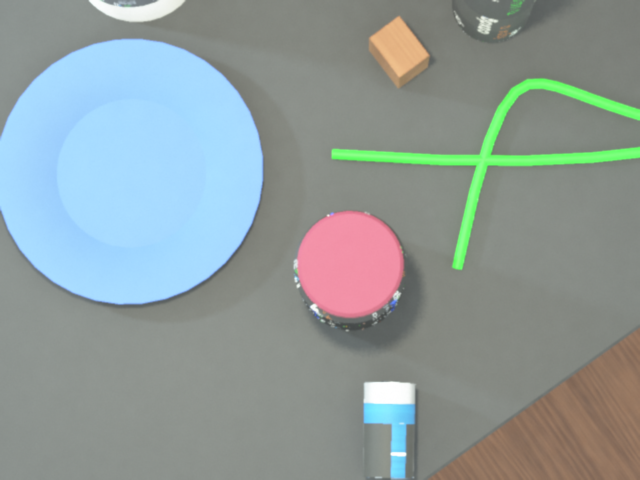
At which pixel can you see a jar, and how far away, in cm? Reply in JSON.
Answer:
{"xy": [350, 269], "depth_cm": 105.7}

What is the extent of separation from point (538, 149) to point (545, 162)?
0.039 ft

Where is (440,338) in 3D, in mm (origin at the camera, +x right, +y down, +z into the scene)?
(80, 65, 1155)

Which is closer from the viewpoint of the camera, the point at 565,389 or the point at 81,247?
the point at 81,247

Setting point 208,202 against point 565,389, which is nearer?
point 208,202

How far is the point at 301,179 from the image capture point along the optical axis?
1.169 m

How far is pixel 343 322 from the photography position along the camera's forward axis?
1.074 m

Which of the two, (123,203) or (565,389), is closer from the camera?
(123,203)

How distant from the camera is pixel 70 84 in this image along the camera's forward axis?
1167mm

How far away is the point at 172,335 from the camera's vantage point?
3.804 feet

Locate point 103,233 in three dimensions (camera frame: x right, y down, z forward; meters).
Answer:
(-0.144, -0.004, 1.164)

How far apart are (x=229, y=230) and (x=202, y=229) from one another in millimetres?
19

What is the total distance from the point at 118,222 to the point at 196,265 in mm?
62

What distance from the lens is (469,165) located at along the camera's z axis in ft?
3.828

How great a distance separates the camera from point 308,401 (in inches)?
45.37

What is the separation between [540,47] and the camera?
117.4cm

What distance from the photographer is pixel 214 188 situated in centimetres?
116.2

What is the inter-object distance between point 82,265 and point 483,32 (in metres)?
0.306

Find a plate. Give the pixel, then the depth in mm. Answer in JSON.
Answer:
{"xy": [129, 171], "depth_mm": 1168}
